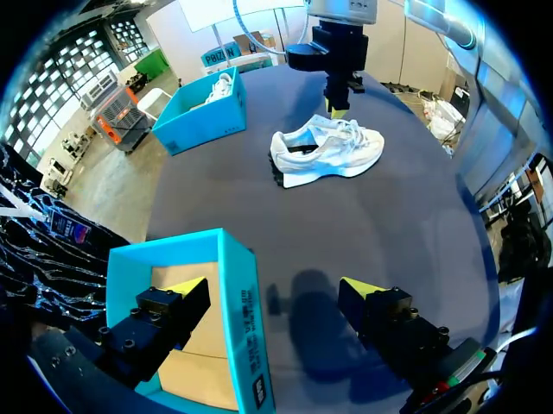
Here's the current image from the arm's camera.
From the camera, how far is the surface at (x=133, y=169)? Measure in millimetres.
The camera is 2086 mm from the surface at (x=133, y=169).
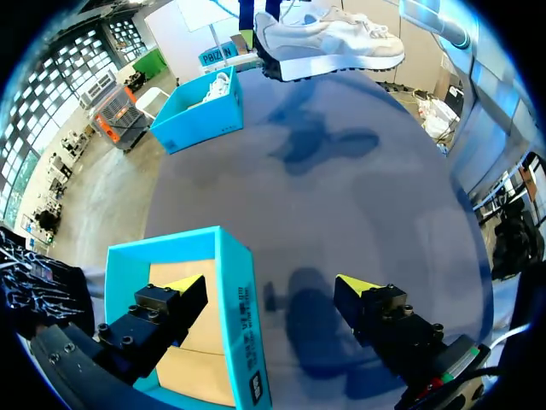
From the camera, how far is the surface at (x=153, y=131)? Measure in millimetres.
The camera is 470 mm from the surface at (x=153, y=131).
